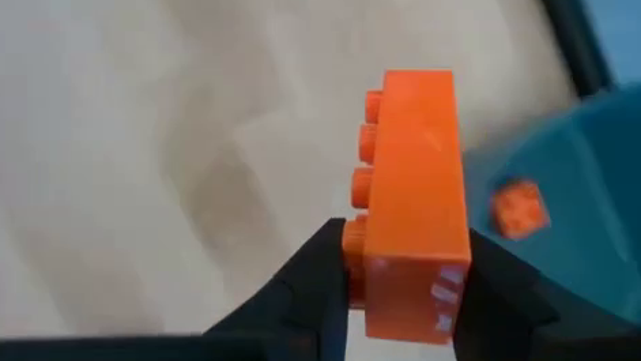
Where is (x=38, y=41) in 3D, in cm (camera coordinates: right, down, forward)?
(-16.5, -8.2, 26.6)

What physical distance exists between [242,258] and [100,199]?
94 mm

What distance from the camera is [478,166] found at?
0.906 feet

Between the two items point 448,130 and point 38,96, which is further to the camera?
point 38,96

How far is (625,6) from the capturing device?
1.197 m

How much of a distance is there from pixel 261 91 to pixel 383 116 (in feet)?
0.648

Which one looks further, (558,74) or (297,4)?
(558,74)

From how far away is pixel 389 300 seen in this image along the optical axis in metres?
0.083

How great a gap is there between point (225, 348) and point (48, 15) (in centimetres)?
29.7

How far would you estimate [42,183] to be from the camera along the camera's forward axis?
27.3 cm

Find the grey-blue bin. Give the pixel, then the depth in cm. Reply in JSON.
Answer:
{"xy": [626, 195], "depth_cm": 31.6}

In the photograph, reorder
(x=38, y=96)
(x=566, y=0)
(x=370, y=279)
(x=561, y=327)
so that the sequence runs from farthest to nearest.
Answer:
1. (x=566, y=0)
2. (x=38, y=96)
3. (x=370, y=279)
4. (x=561, y=327)

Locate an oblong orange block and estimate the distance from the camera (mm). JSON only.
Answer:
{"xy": [411, 222], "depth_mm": 80}

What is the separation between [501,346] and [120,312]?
271mm

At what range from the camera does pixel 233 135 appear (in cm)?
28.7

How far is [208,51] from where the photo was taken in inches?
11.05

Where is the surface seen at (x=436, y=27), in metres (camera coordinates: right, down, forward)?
(0.082, -0.107, 0.302)

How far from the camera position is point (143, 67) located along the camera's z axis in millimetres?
276

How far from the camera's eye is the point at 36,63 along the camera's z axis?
0.267m
